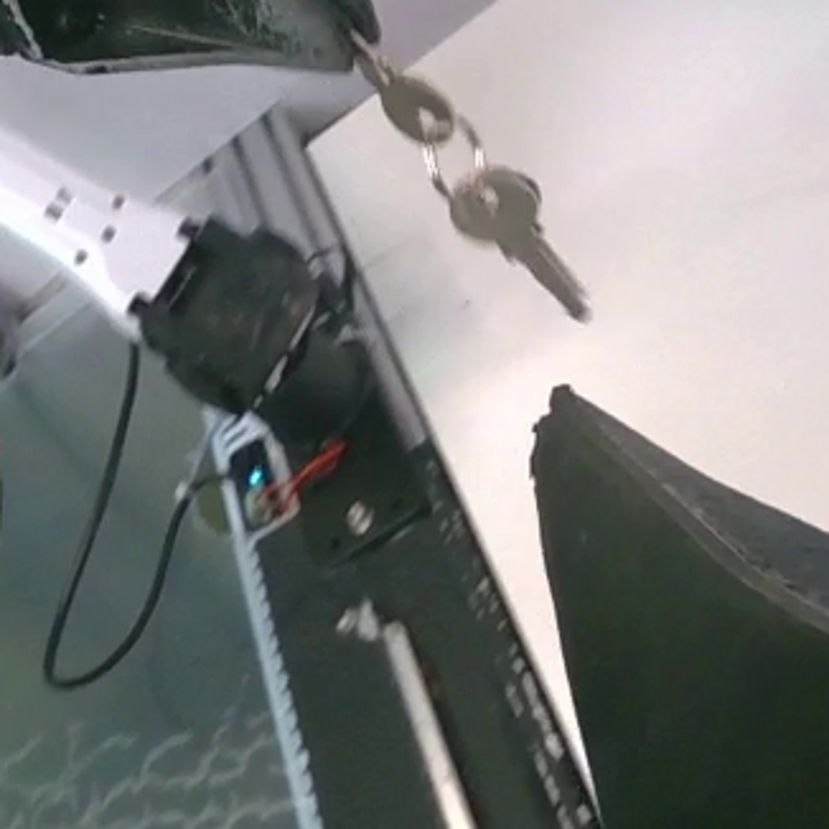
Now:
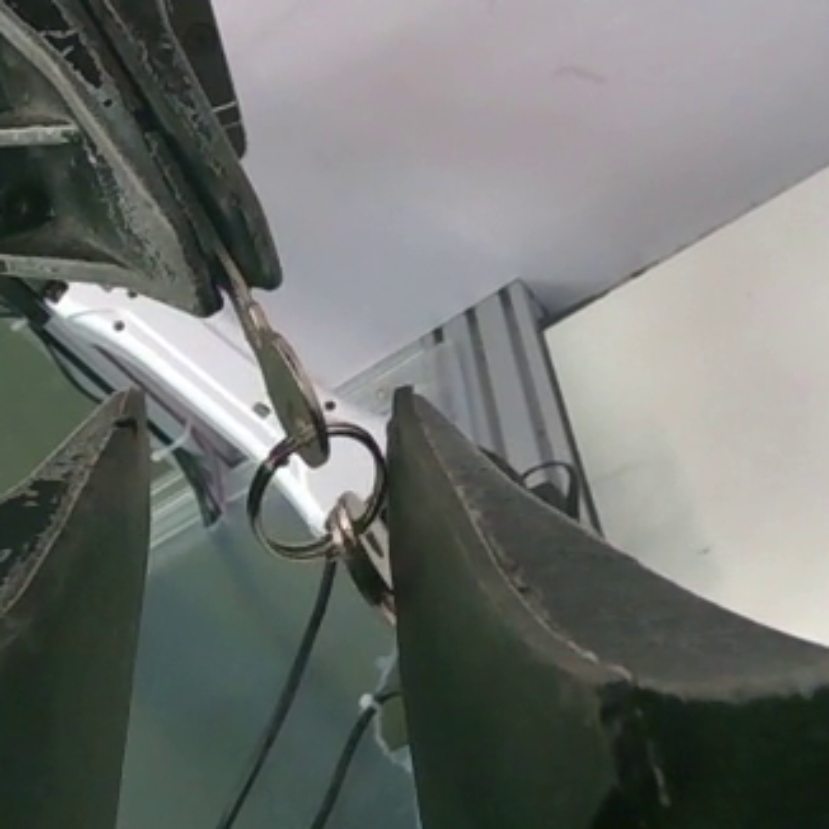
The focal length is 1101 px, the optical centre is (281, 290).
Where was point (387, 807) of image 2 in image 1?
[216, 581]
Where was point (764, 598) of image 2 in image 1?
[516, 333]
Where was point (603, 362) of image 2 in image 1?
[361, 163]
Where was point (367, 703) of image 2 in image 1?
[182, 493]
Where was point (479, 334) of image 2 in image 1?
[246, 159]
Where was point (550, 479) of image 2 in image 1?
[326, 269]
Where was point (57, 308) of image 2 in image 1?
out of view
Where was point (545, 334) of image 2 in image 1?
[307, 150]
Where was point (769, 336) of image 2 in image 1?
[502, 119]
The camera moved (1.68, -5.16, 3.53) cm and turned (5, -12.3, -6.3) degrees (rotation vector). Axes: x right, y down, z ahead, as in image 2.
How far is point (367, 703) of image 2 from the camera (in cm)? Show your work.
Match in image 1: (182, 493)
Lens distortion: small
Without the rotation = (182, 493) rotated by (-5, 12.3, 6.3) degrees = (392, 596)
Shift in y = 596 - 703 = -107 px
Pixels from centre = 596 - 290 = 306 px
Depth = (focal length × move down - pixels from centre × move ahead) / shift = (1101 × (-5.16) - 306 × 3.53) / (-107) = (-5681.16 - 1080.18) / (-107) = -6761.34 / (-107) = 63.2 cm
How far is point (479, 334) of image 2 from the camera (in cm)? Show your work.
Match in image 1: (246, 159)
Lens distortion: small
Without the rotation = (246, 159) rotated by (-5, 12.3, 6.3) degrees = (493, 264)
Shift in y = 264 - 334 = -70 px
Pixels from centre = 264 - 290 = -26 px
Depth = (focal length × move down - pixels from centre × move ahead) / shift = (1101 × (-5.16) - (-26) × 3.53) / (-70) = (-5681.16 - (-91.78)) / (-70) = -5589.38 / (-70) = 79.8 cm
